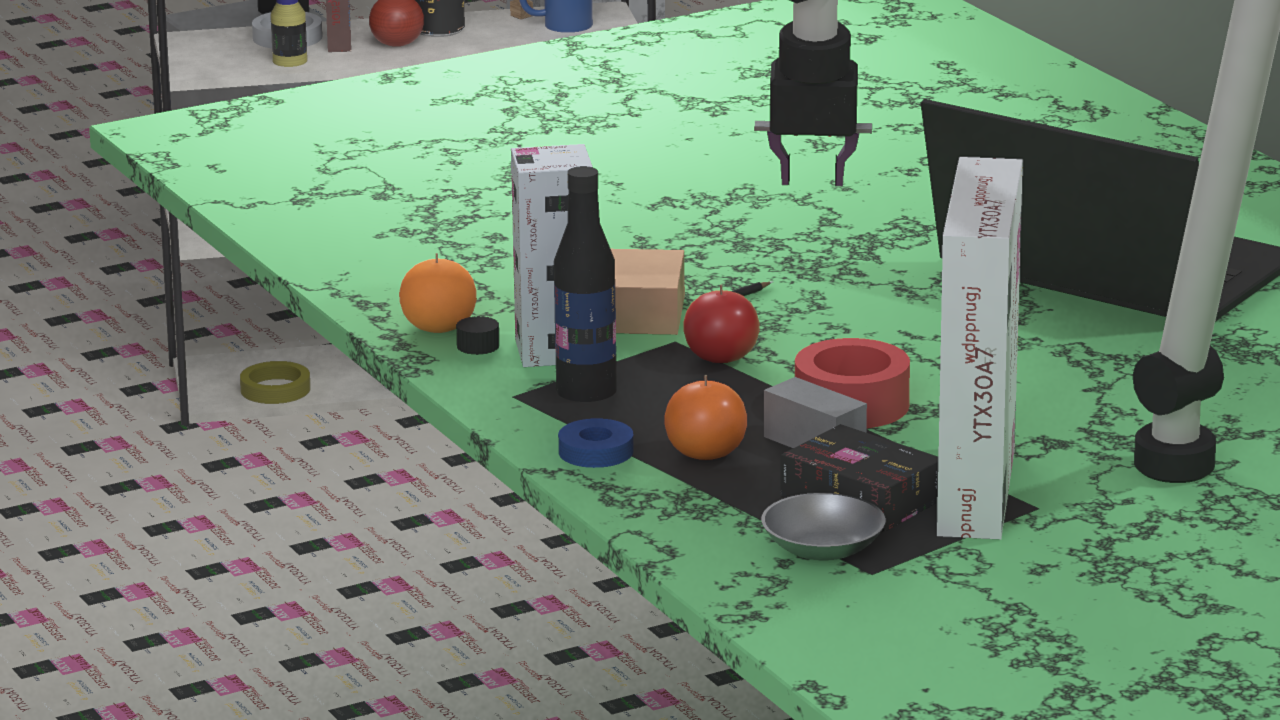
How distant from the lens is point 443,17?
6.016 metres

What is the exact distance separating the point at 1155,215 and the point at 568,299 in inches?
24.25

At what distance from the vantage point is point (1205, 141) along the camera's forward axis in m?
3.835

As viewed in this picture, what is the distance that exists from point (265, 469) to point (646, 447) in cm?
194.1

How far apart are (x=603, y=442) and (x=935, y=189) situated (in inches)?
23.09

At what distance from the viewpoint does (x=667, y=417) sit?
158.11 inches

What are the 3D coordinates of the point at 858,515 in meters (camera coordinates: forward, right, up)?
(3.877, 0.200, -0.143)

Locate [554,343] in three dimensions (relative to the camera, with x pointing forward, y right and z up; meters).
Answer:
(4.236, -0.086, 0.017)

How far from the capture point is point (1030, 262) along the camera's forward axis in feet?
14.461

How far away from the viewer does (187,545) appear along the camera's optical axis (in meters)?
5.705

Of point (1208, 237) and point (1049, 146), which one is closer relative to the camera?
point (1208, 237)

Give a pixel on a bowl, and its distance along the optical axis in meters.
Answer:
[823, 525], 3.884 meters

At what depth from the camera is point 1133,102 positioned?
4937 mm

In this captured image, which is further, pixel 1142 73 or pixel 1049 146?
pixel 1142 73

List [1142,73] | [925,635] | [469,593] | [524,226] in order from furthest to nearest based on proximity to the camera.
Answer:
[469,593]
[1142,73]
[524,226]
[925,635]

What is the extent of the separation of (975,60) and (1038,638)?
1517 mm

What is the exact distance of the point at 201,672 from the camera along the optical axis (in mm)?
5365

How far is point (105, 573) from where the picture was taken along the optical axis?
5.629 metres
